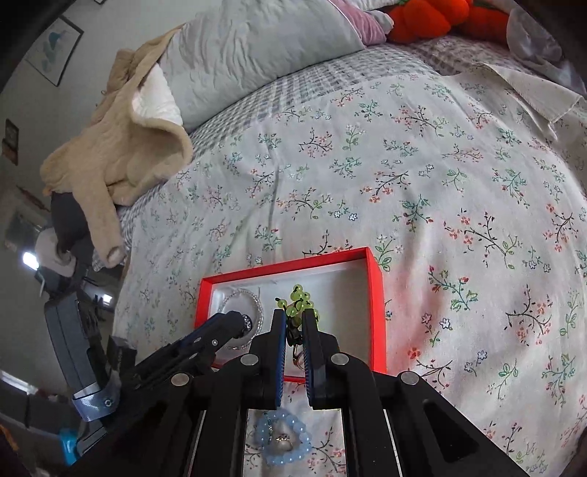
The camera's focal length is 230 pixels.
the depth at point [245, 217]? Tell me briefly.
Looking through the camera, point [245, 217] is about 33.6 cm away.
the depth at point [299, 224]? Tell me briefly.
Looking through the camera, point [299, 224] is about 26.1 cm away.
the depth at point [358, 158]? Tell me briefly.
Looking through the camera, point [358, 158] is about 28.1 cm away.
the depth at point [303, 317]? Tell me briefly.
Looking through the camera, point [303, 317] is about 11.1 cm away.
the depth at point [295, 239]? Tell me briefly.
Looking through the camera, point [295, 239] is about 25.7 cm away.
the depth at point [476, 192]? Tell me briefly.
Looking through the camera, point [476, 192] is about 16.8 cm away.
